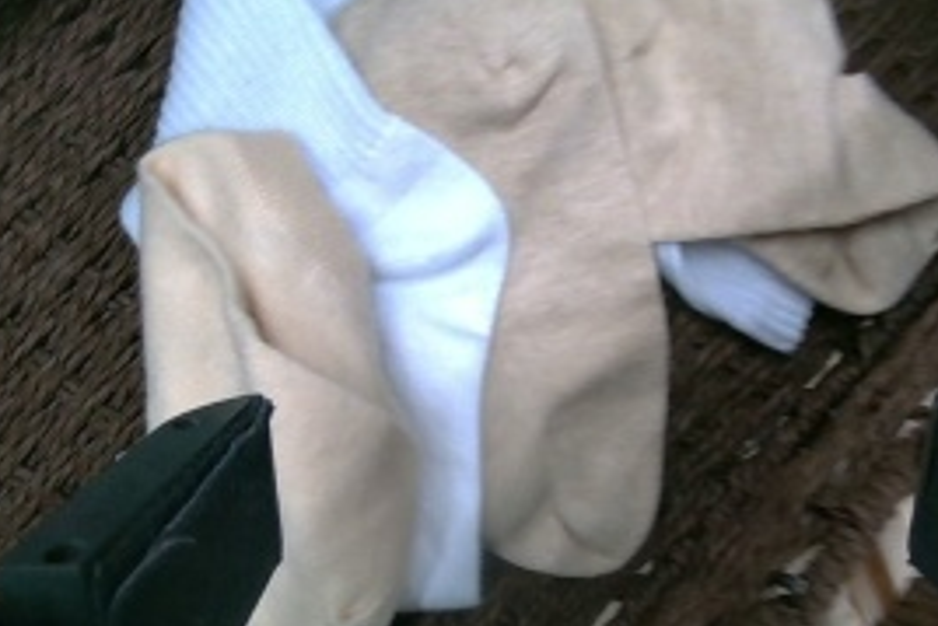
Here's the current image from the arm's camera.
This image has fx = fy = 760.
Measured along its longest side, the white sock at (726, 281) is about two inches.
Measured from the camera, the beige sock at (257, 299) is six inches away.
